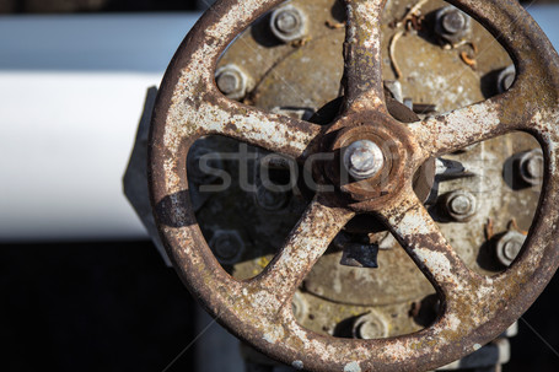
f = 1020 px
A gripper closing on the wheel spoke at (252, 125) needs an opening of about 2.5 centimetres.
The vector from the wheel spoke at (252, 125) to the rusty handwheel at (366, 161) has a length of 9.2 centimetres.
The real-world length of the wheel spoke at (252, 125) comes to approximately 8.6 centimetres.
